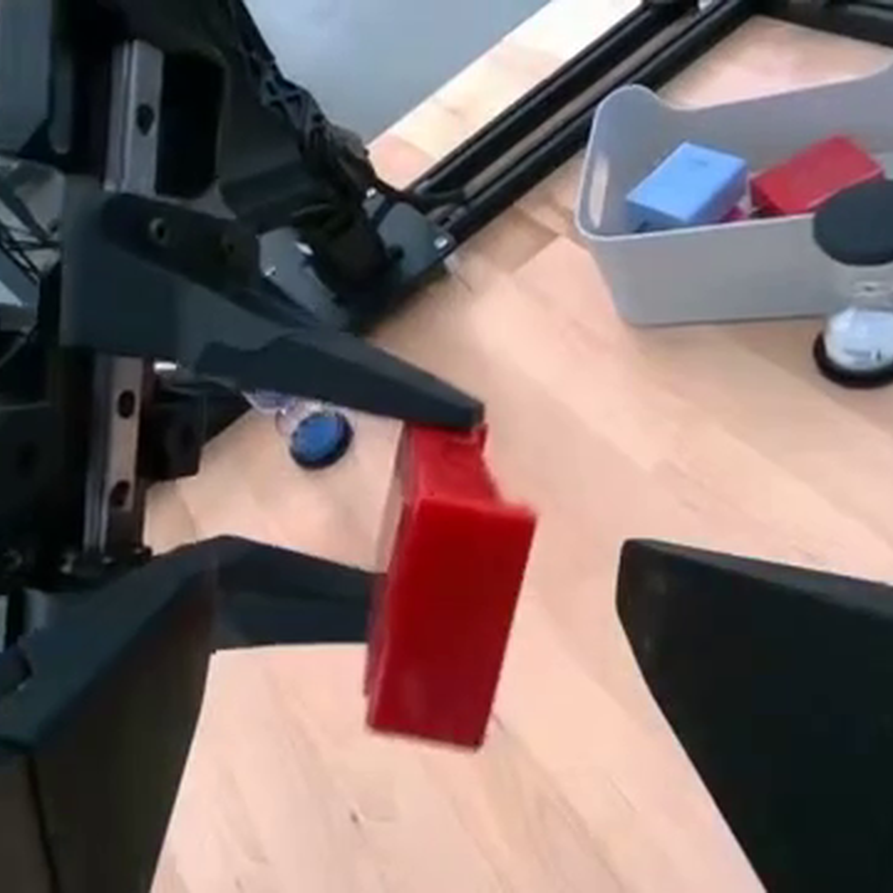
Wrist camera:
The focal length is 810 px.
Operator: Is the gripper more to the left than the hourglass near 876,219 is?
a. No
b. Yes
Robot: b
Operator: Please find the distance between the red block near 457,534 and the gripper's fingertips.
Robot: 0.9 centimeters.
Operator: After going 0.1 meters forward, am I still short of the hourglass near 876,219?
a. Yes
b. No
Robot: a
